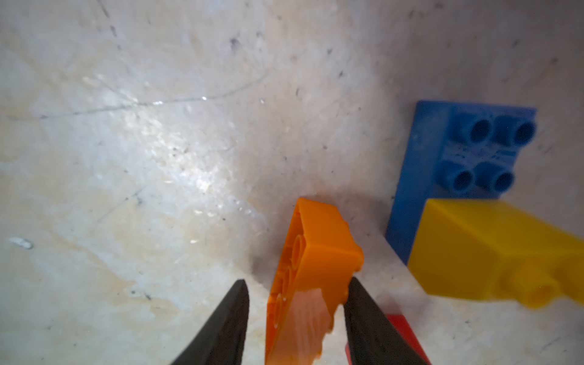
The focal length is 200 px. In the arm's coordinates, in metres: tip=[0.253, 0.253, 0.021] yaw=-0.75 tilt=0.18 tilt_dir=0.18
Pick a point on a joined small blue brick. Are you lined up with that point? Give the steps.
Joined small blue brick: pixel (467, 140)
Spot straight below the gripper: (295, 296)
Offset right in the picture ≈ 0.056 m
Offset up in the picture ≈ 0.069 m
Picture right, in the arm's axes = (cos(yaw), sin(yaw)) = (cos(-0.75), sin(-0.75)) = (0.732, -0.682)
Picture up, in the arm's axes = (-sin(yaw), cos(yaw)) = (0.682, 0.732)
Move = offset right · picture right + offset up · picture up = 0.056 · (0.732, -0.682) + 0.069 · (0.682, 0.732) = (0.088, 0.012) m
Target = tip + move = (0.253, 0.253) + (0.088, 0.012) = (0.341, 0.265) m
Length of the move = √(0.088² + 0.012²) = 0.089 m
Lined up (within 0.02 m)? 0.089 ≥ 0.02, so no
